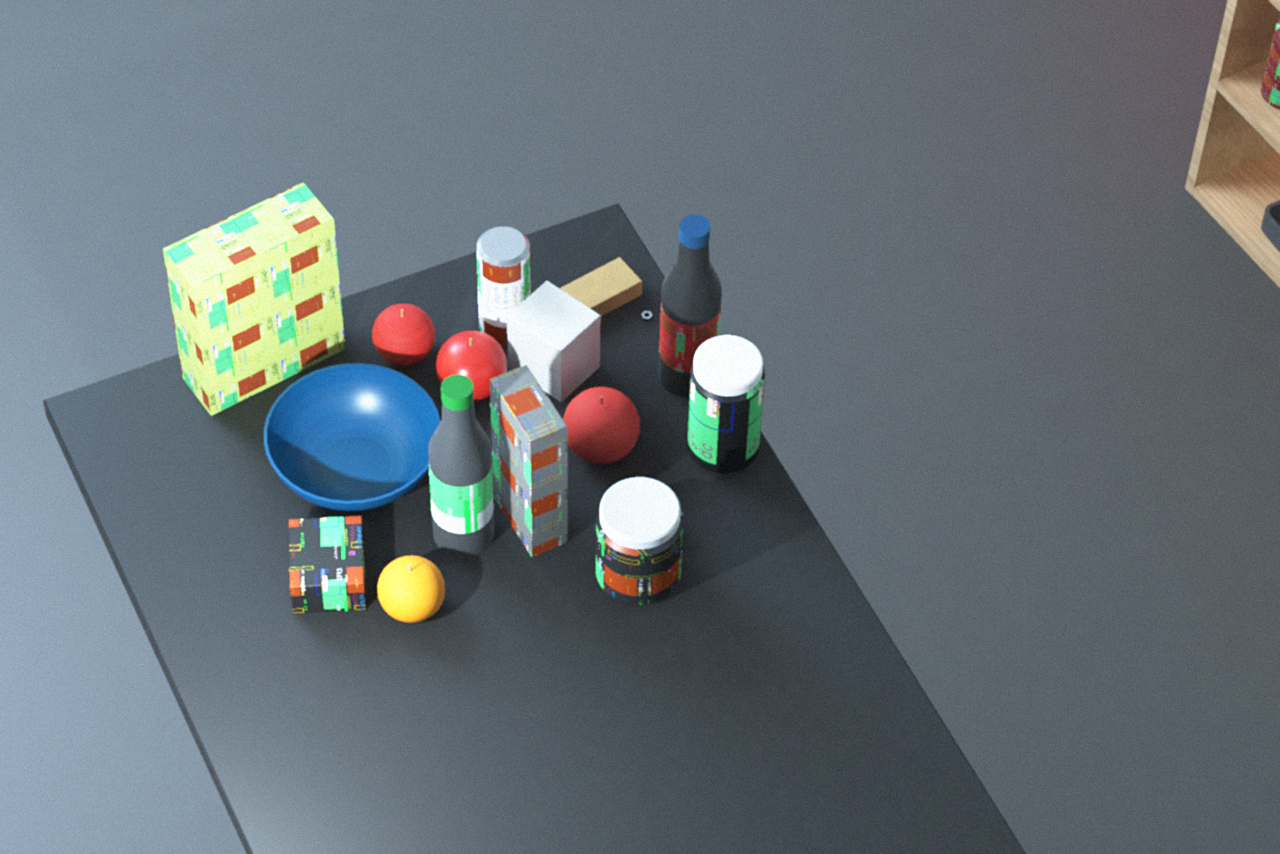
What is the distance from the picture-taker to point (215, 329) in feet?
10.305

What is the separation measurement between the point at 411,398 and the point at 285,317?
0.150 metres

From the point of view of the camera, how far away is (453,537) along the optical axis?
3.108m

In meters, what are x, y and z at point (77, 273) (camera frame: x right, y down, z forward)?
(-0.774, -0.211, 4.392)

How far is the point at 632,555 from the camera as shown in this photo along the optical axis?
3.031 metres

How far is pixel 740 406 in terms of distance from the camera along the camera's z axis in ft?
10.208

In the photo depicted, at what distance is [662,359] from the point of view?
3.238 meters

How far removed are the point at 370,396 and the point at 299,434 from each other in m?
0.082

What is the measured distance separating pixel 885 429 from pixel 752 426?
1.121m

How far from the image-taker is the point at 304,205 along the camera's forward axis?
123.64 inches

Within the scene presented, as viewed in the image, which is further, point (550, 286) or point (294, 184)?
point (294, 184)

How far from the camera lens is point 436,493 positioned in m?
3.068

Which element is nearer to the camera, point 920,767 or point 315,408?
point 920,767

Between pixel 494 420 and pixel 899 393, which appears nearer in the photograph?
pixel 494 420

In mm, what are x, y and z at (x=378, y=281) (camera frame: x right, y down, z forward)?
(-360, -200, 4393)

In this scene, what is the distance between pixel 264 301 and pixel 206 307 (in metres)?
0.070

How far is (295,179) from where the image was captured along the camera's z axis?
177.40 inches

